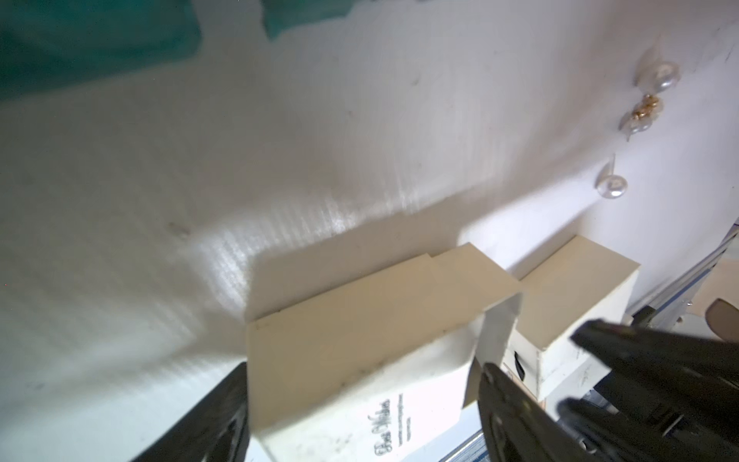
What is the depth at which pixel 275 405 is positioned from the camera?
0.074m

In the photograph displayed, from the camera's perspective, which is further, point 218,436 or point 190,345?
point 190,345

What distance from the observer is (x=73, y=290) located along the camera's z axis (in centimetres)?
6.9

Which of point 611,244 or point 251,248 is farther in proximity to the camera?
point 611,244

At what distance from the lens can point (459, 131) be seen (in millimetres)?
98

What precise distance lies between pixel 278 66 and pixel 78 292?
78 millimetres

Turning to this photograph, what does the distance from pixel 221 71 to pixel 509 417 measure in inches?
4.58

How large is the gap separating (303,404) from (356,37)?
0.320 feet

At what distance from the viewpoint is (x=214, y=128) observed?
0.067 m

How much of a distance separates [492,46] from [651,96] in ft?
0.424

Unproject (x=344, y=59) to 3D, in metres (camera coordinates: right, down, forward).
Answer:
(-0.006, -0.044, 0.072)

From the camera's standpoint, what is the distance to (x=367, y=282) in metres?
0.106

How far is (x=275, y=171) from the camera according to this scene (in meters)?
0.077

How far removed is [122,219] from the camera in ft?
0.219

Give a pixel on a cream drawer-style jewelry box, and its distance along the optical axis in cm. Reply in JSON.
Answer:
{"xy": [352, 340], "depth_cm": 8.7}

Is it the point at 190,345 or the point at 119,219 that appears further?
the point at 190,345

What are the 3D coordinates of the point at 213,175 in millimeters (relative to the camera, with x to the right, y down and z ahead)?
(-42, -14, 71)

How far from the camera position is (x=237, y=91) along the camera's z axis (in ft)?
0.214
